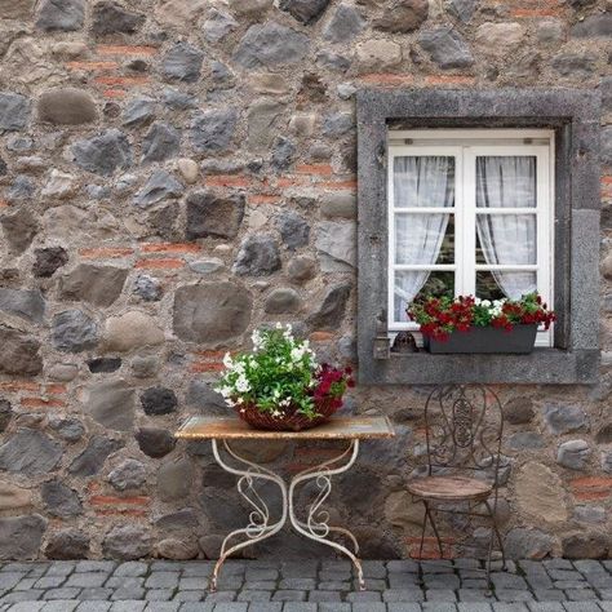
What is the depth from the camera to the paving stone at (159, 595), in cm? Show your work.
Edge pixels: (145, 596), (172, 594)
Actual size parallel to the image plane ~ 12.4 cm
Apparent size = sqrt((172 - 145)**2 + (596 - 594)**2) = 27 px
Focal length ~ 870 px
Depth = focal length * actual size / apparent size = 870 * 12.4 / 27 = 399.6 cm
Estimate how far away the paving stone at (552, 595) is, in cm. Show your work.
Edge pixels: (535, 595), (565, 595)
Actual size parallel to the image plane ~ 13.9 cm
Apparent size = 565 - 535 = 30 px
Depth = focal length * actual size / apparent size = 870 * 13.9 / 30 = 403.1 cm
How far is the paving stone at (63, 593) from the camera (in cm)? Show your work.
Edge pixels: (44, 594), (78, 593)
Actual size parallel to the image plane ~ 15.9 cm
Apparent size = sqrt((78 - 44)**2 + (594 - 593)**2) = 34 px
Depth = focal length * actual size / apparent size = 870 * 15.9 / 34 = 406.9 cm
